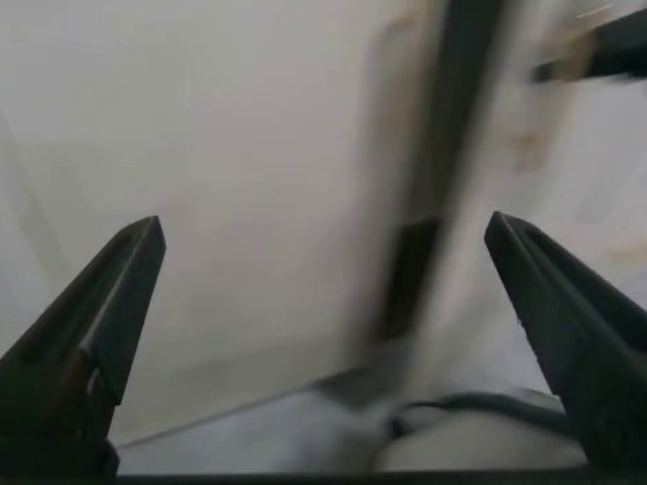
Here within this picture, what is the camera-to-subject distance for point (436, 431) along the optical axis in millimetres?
574

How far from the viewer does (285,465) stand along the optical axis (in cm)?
72.7

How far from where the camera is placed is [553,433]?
58.0 centimetres

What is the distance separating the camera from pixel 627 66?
15.49 inches

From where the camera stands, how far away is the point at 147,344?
0.568 metres

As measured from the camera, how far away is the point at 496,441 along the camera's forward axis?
0.573 meters

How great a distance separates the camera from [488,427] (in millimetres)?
583

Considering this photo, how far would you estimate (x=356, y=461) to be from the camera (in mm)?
751
